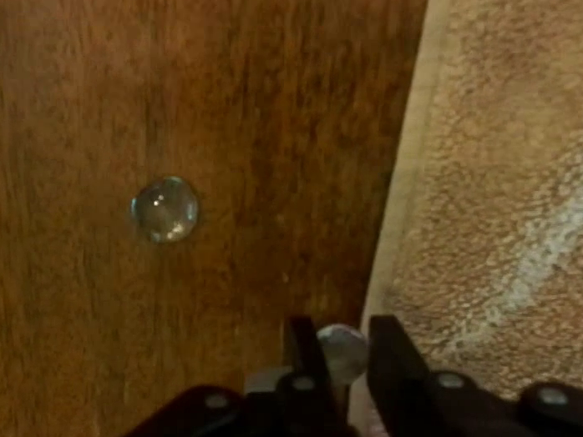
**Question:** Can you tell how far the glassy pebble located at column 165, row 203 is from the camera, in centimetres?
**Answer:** Somewhere near 18.0 centimetres.

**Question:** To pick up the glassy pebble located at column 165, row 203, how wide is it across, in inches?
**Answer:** Approximately 0.8 inches.

